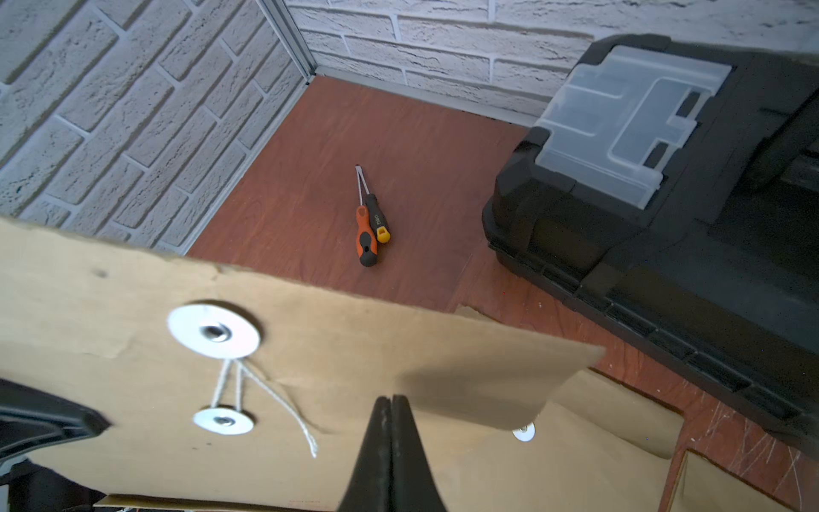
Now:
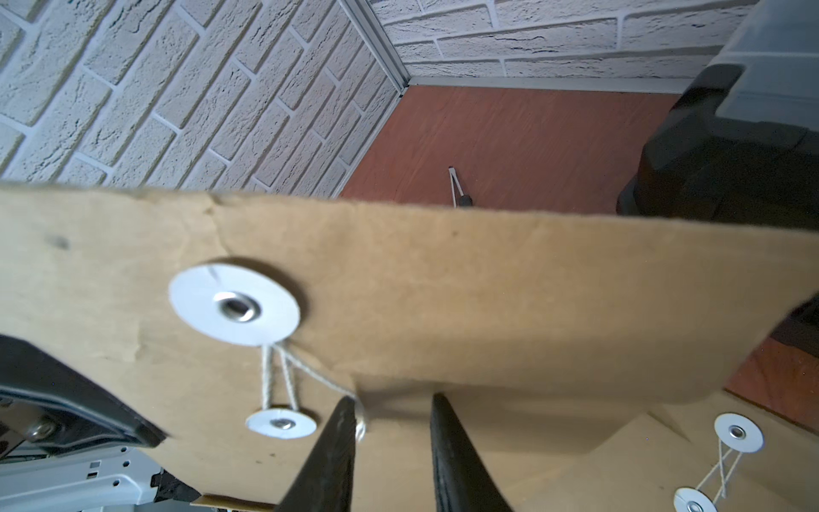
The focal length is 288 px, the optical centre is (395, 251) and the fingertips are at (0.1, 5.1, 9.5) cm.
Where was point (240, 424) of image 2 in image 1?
[187, 418]
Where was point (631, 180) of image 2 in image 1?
[491, 198]
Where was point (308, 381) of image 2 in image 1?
[253, 389]
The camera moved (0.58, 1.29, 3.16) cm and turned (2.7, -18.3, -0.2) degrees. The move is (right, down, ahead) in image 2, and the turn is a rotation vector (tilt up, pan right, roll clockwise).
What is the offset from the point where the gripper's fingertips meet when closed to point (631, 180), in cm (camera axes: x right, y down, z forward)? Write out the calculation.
Same point in image 1: (491, 198)
Lens distortion: small
Without the rotation = (491, 198) rotated by (-2.7, 18.3, 0.2) degrees = (609, 204)
Parallax in y = 204 - 180 = 24 px
Pixels from centre = 204 - 251 = -47 px
Depth = (focal length · move down - pixels from centre · move ahead) / parallax = (288 · 1.29 - (-47) · 3.16) / 24 = (371.52 - (-148.52)) / 24 = 520.04 / 24 = 21.7 cm
Right of the camera ≈ 18.0 cm
Down from the camera ≈ -5.0 cm
Offset = (right, down, depth) - fingertips = (18.0, -5.0, 21.7) - (0.1, 5.1, 9.5) = (17.9, -10.1, 12.2) cm
Would the fingertips close on that exact spot? no
